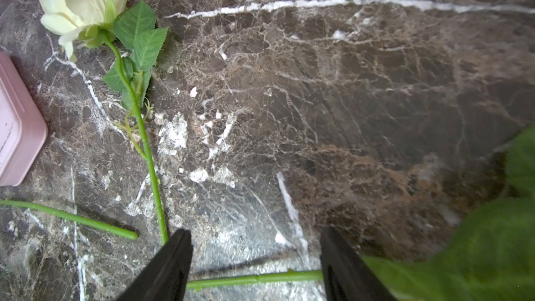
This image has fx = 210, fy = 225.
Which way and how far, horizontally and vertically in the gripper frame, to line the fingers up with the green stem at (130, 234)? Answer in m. The gripper should go 0.110 m to the left and 0.081 m down.
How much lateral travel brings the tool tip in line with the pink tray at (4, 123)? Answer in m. 0.289 m to the left or so.
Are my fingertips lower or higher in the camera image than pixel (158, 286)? In the camera image, the fingertips appear higher than pixel (158, 286).
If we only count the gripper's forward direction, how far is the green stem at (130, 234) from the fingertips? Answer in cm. The green stem at (130, 234) is 6.3 cm ahead.
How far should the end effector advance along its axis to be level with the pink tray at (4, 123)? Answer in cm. 15.2 cm forward.
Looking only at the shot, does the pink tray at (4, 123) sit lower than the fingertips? No.
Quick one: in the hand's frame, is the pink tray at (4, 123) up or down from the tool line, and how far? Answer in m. The up/down move of the end effector in its own frame that lines it up with the pink tray at (4, 123) is 0.024 m down.
